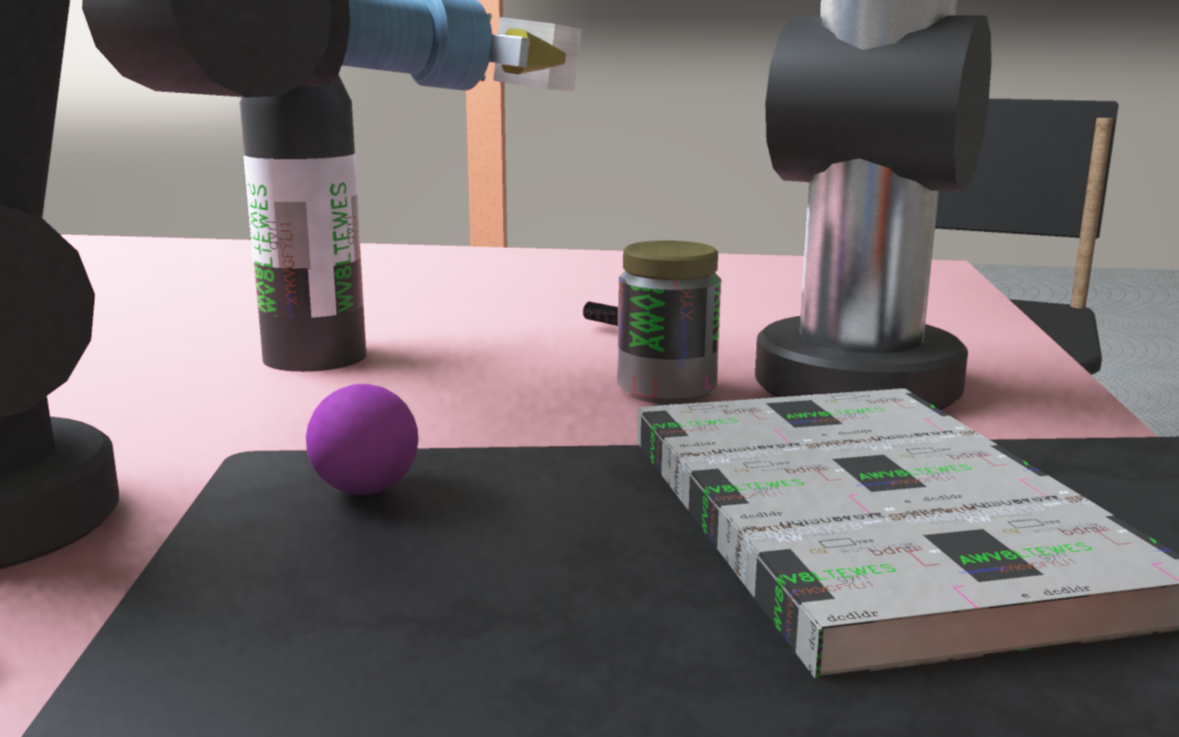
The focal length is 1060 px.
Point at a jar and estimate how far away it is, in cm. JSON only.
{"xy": [669, 321], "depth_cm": 67.3}
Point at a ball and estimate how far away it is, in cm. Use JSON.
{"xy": [362, 438], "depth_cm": 51.8}
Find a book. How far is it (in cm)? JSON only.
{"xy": [903, 532], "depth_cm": 46.0}
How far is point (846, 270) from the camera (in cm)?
67.7
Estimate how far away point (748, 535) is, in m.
0.456
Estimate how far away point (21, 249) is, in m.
0.458
